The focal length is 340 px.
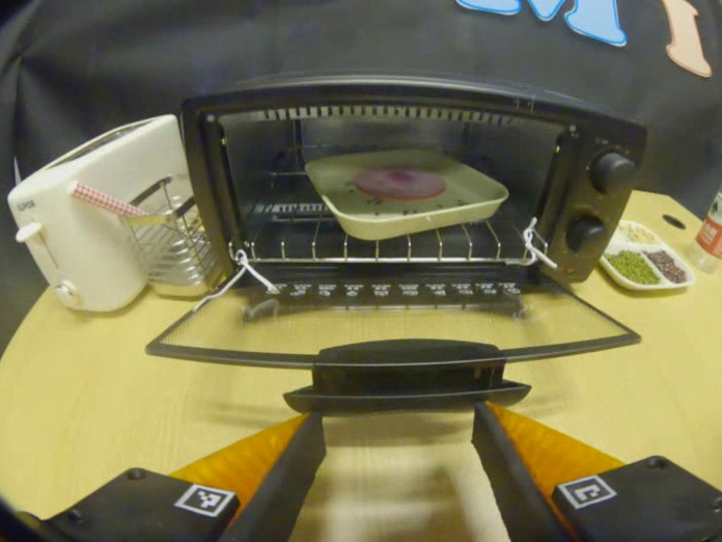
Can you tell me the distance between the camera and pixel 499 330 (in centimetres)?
24.2

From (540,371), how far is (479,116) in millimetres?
207

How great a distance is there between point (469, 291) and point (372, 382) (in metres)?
0.165

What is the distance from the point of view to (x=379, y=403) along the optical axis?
0.132 meters

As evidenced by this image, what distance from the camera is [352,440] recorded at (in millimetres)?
180

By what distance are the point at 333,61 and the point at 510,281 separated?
1.428 ft

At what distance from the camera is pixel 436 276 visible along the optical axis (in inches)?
11.06

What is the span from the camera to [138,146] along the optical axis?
26.6 cm

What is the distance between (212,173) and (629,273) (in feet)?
1.357

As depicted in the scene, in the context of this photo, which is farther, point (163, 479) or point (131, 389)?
point (131, 389)

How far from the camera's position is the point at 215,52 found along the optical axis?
0.384 metres

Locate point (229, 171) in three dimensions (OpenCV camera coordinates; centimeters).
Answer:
(-10.0, -8.4, 22.7)

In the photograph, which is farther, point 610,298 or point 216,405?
point 610,298

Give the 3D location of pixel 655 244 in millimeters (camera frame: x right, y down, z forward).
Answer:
(387, -39, 310)

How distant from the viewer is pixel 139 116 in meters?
0.438

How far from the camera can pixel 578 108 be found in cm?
16.0

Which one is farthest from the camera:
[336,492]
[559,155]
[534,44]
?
[534,44]

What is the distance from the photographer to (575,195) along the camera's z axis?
206 mm

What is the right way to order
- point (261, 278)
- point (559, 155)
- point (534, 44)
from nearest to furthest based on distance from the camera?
point (559, 155), point (261, 278), point (534, 44)

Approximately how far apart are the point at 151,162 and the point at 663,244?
64.6 centimetres

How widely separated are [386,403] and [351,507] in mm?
88

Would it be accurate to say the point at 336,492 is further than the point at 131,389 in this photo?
No

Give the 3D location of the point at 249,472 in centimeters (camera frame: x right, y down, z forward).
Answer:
(-3.9, 7.7, 8.8)
